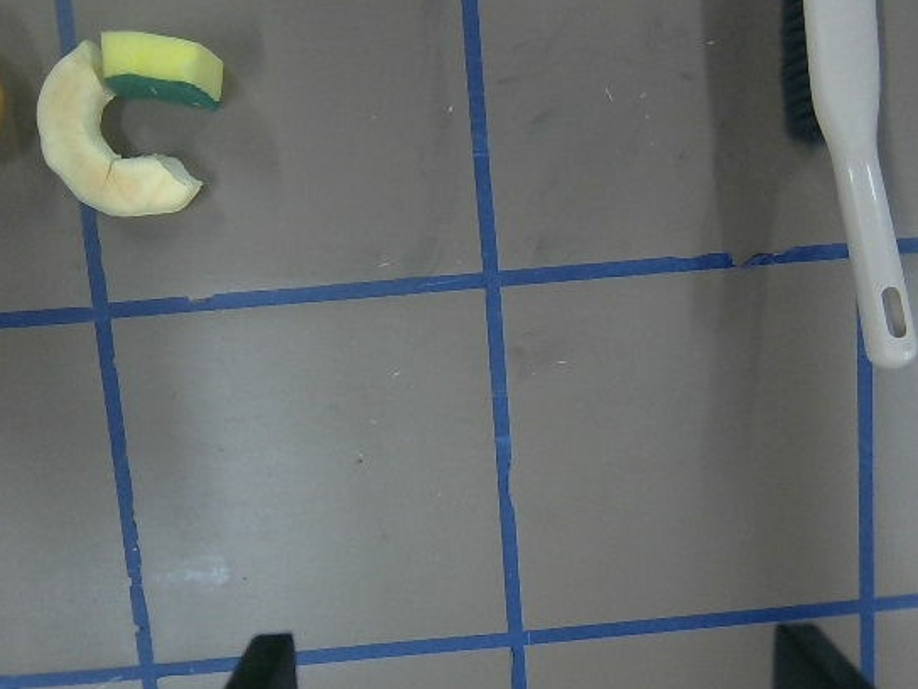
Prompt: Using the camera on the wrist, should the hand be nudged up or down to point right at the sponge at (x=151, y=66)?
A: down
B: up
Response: B

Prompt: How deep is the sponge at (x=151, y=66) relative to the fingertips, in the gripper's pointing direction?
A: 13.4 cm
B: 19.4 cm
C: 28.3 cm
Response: C

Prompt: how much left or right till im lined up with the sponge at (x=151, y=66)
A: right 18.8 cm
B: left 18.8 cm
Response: B

